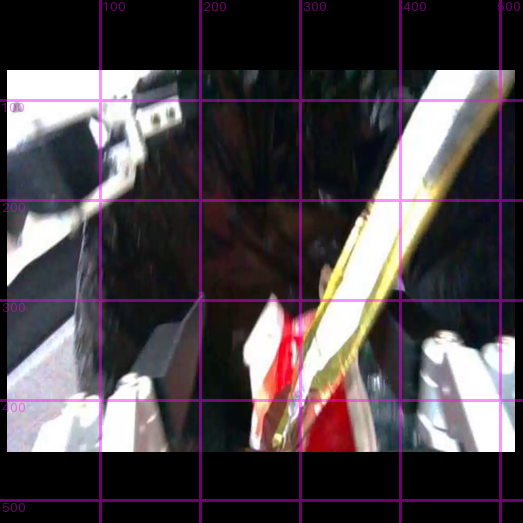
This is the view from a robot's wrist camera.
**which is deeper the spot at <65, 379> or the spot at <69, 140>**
spot at <65, 379>

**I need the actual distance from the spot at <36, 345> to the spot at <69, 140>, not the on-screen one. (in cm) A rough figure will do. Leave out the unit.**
53

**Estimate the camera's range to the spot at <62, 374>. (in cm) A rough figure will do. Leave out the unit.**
51

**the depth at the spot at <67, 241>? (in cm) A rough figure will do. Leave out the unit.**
48

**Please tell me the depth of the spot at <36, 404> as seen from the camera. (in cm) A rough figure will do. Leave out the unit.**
50

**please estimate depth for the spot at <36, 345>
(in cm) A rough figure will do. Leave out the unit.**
49

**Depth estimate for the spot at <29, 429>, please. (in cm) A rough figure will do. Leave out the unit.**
50

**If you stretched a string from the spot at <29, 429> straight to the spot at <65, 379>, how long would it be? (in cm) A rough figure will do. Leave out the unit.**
9

